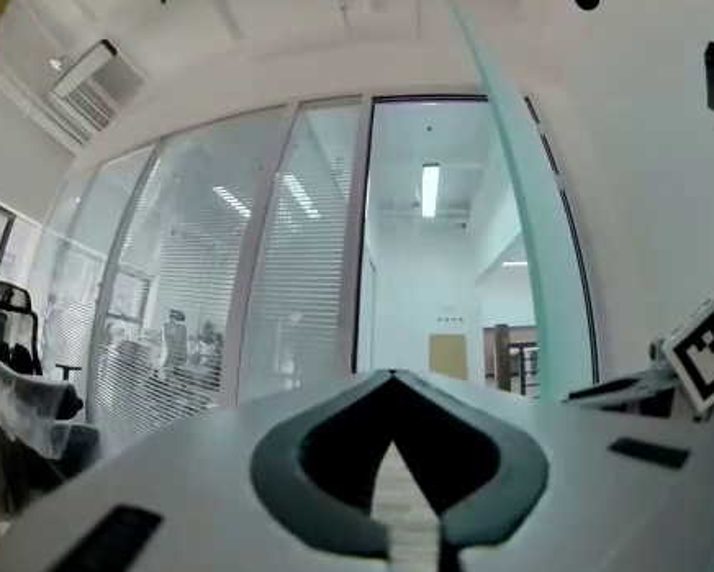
**What is the true 3D distance from the point at (423, 333) to the point at (334, 161), in cm? Use a full sentence.**
The direct distance between the point at (423, 333) and the point at (334, 161) works out to 377 cm.

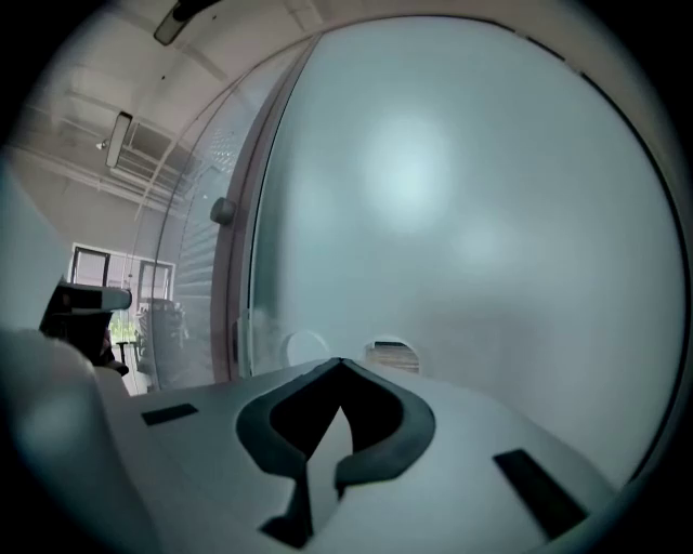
**What is the true 3D distance from the point at (242, 275) to the point at (460, 324), in cm? Use a full sentence.**
The direct distance between the point at (242, 275) and the point at (460, 324) works out to 21 cm.

